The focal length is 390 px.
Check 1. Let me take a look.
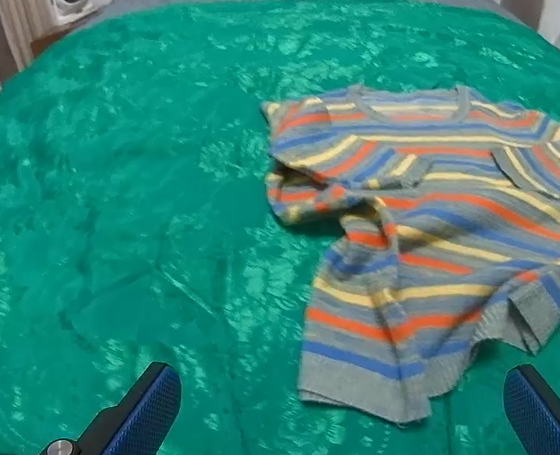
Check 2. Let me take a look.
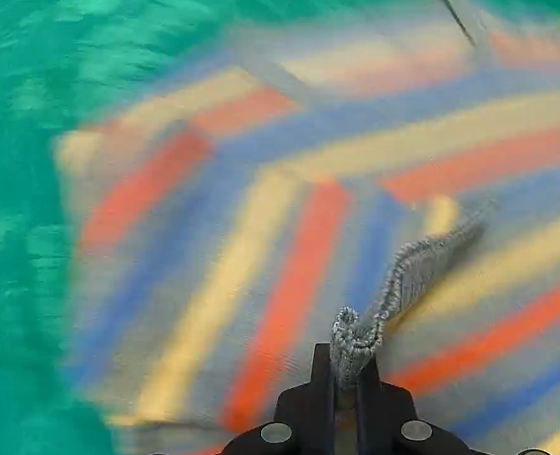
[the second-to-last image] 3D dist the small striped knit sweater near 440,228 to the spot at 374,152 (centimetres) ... 13.4
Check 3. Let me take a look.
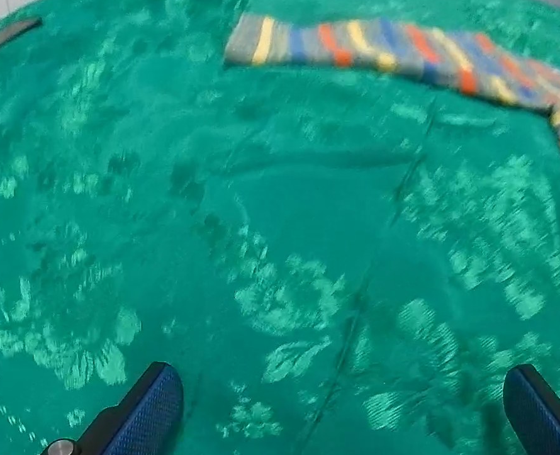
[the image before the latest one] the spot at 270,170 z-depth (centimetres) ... 18.1
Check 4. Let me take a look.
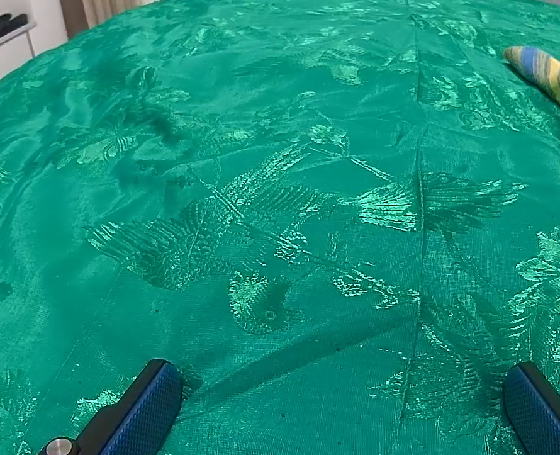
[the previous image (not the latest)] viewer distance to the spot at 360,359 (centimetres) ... 11.3
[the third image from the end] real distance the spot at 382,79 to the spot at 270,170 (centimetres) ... 8.5
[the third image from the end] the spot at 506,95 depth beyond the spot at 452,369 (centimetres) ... 5.3
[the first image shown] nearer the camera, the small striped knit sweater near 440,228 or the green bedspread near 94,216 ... small striped knit sweater
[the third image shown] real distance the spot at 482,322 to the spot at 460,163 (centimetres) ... 8.4
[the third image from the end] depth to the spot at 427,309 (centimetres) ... 13.7
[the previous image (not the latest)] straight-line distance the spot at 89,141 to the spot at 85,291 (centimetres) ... 8.8
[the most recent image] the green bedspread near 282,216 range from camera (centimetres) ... 13.4
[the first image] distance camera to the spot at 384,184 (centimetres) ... 36.0
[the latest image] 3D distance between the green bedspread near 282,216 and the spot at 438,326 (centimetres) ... 6.4
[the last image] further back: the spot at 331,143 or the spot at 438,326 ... spot at 331,143
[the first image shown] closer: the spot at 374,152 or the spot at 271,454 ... spot at 271,454
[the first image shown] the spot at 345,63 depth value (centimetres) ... 59.7
